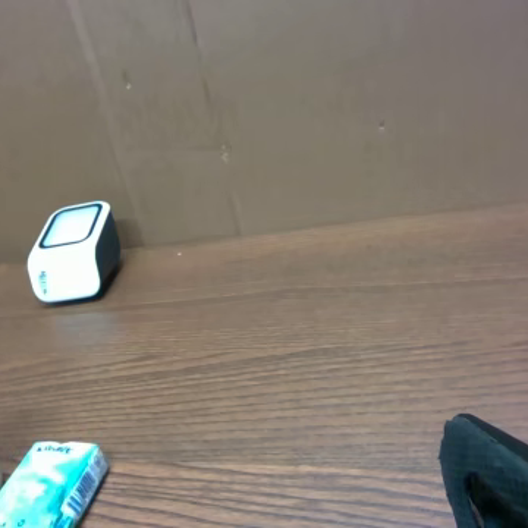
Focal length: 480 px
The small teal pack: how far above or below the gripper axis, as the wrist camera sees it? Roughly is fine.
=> 18 centimeters down
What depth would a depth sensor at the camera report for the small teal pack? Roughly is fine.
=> about 29 centimeters
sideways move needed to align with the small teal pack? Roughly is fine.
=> 10 centimeters to the left
